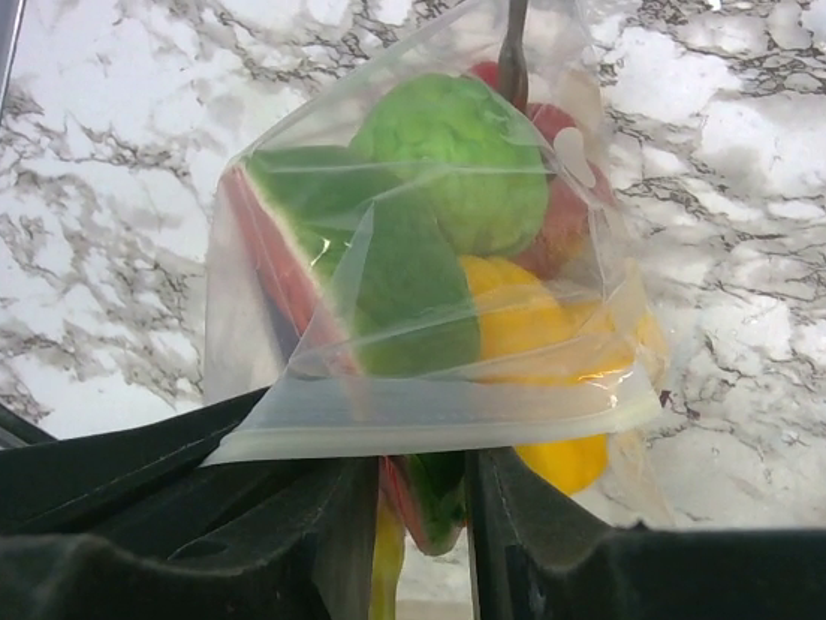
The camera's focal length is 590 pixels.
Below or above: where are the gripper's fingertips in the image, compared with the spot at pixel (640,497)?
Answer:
above
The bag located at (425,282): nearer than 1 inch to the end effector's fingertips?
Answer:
no
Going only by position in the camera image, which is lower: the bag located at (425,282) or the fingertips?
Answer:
the fingertips
